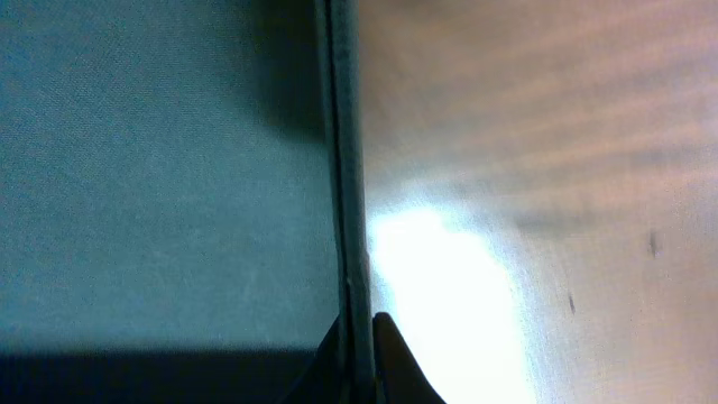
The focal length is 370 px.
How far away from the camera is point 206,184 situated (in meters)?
0.12

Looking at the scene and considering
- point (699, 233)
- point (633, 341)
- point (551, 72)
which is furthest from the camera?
point (633, 341)

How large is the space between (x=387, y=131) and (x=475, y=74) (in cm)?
3.3

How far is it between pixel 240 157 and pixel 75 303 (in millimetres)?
92

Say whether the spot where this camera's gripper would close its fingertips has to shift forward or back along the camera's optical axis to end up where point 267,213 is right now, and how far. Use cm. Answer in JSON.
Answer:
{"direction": "forward", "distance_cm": 3.2}

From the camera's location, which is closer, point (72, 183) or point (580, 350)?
point (72, 183)

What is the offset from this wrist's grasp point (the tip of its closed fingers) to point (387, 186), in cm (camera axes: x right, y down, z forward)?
(1.0, -3.9, 3.5)

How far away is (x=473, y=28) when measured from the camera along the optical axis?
109 mm

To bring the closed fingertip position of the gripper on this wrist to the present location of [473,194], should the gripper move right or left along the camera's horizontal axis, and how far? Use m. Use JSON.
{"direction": "right", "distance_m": 0.041}

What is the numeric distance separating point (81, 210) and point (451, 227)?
130 millimetres

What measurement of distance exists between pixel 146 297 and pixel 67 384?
5.9cm

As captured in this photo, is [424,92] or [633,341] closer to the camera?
[424,92]

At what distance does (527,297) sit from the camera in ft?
0.49

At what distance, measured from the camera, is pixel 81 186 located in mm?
119

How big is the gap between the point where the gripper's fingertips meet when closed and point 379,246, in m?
0.05

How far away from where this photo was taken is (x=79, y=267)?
133mm

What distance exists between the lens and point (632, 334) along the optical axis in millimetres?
157

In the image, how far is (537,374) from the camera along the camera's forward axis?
0.17 m

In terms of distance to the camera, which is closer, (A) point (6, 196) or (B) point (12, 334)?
(A) point (6, 196)

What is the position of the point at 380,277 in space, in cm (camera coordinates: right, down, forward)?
(0.8, 3.0, 14.5)

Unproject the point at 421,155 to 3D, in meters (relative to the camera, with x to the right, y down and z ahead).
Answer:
(0.020, -0.016, 0.125)

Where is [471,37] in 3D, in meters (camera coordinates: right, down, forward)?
(0.033, -0.050, 0.110)

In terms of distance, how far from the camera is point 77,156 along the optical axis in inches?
4.49

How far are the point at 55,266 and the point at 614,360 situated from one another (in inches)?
9.21

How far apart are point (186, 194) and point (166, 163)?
0.48 inches

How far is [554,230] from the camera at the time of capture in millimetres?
136

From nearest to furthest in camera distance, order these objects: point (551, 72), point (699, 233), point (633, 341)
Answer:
point (551, 72), point (699, 233), point (633, 341)
